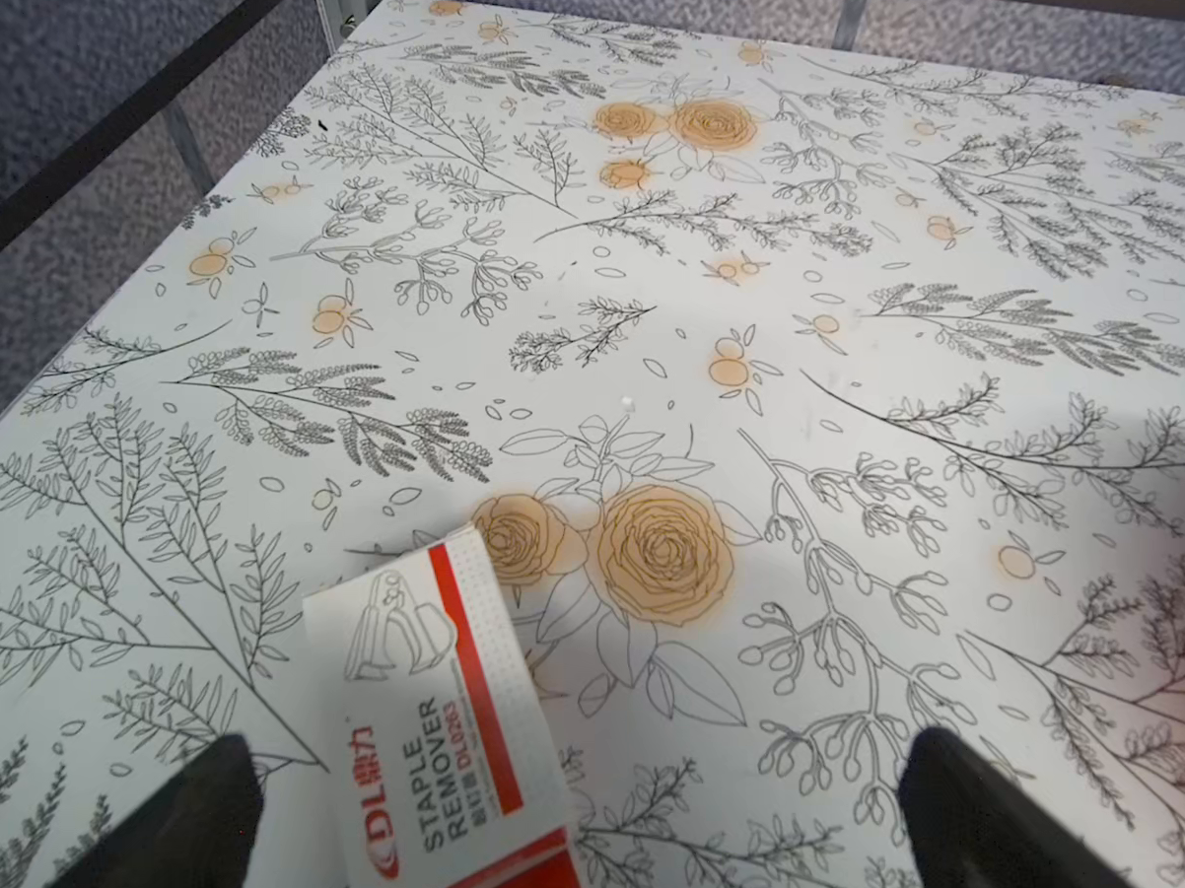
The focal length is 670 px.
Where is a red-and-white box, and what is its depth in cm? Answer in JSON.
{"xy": [449, 779], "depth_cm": 12.4}
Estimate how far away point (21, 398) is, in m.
0.22
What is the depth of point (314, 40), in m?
0.37
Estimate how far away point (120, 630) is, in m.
0.17
